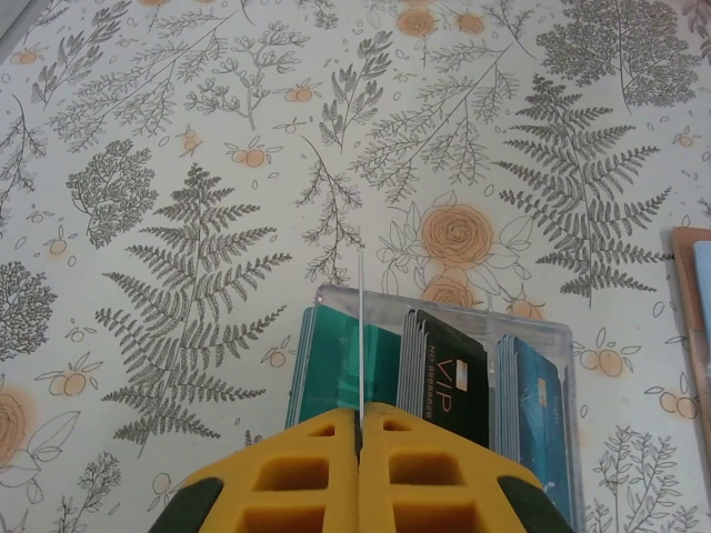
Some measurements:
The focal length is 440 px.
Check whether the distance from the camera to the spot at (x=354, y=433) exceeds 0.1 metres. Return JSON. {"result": false}
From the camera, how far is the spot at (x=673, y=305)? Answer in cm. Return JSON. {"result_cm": 22.3}
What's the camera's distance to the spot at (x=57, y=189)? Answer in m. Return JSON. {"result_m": 0.261}
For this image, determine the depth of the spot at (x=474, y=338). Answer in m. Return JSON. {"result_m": 0.172}
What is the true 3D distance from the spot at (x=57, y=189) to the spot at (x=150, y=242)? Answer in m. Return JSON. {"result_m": 0.075}
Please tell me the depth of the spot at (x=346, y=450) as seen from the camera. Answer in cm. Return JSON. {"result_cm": 7.2}
